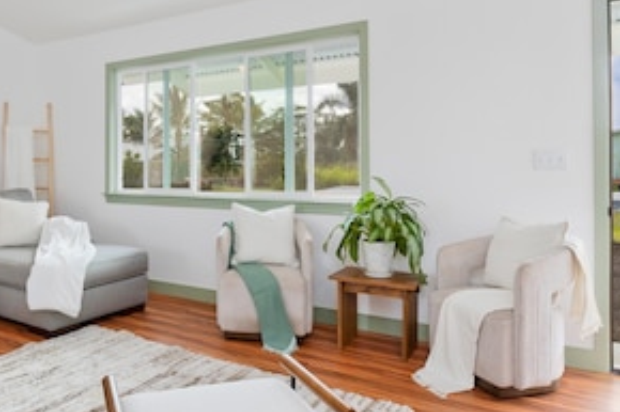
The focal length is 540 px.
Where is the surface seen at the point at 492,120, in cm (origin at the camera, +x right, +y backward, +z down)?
(111, -372, -56)

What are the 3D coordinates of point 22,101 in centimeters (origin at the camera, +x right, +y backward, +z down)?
(-316, -542, -115)

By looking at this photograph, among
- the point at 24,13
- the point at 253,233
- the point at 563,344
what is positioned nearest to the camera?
the point at 563,344

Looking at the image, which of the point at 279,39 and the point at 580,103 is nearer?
the point at 580,103

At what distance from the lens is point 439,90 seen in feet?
12.6

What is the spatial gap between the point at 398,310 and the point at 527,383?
1.04m

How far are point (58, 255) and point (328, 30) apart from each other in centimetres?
265

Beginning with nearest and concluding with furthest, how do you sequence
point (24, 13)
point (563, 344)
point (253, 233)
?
point (563, 344) → point (253, 233) → point (24, 13)

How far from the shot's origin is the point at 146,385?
295cm

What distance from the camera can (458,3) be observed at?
374cm

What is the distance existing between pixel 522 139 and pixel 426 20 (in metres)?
1.00

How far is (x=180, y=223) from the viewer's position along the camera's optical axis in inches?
191

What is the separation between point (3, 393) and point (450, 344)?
2.44 meters

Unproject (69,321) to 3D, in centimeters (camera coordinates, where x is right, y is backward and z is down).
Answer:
(-174, -372, 83)

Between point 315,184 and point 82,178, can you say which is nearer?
point 315,184

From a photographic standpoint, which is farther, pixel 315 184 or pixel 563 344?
pixel 315 184

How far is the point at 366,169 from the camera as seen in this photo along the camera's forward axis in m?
4.11

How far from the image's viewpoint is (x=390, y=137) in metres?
4.01

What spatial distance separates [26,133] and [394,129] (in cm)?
383

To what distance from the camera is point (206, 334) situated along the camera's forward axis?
12.9ft

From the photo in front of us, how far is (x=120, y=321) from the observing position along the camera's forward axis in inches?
162

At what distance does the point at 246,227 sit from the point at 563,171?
6.61ft

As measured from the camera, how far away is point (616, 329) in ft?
15.1
